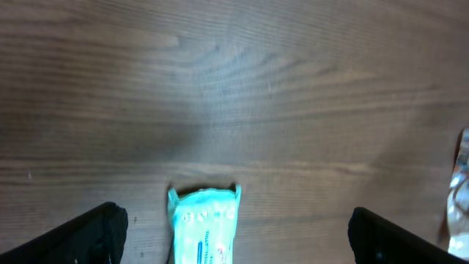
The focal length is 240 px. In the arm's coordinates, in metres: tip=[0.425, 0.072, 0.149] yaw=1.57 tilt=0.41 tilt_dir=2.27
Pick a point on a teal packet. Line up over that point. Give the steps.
Teal packet: pixel (202, 211)
Spot straight below the gripper: (185, 136)
Gap right in the image ~ 0.013 m
Gap up in the image ~ -0.074 m
Image right, in the arm's axes = (cos(yaw), sin(yaw)) = (cos(1.57), sin(1.57)) = (0.001, 1.000)
Image up, in the arm's axes = (-sin(yaw), cos(yaw)) = (-1.000, 0.001)
Move = gap right * image right + gap up * image up = 0.013 * (0.001, 1.000) + (-0.074) * (-1.000, 0.001) = (0.074, 0.013) m
Target = tip + move = (0.425, 0.072) + (0.074, 0.013) = (0.499, 0.085) m
Distance to move = sqrt(0.074**2 + 0.013**2) = 0.075 m
Lined up before the move (within 0.02 m)? 0.075 >= 0.02, so no
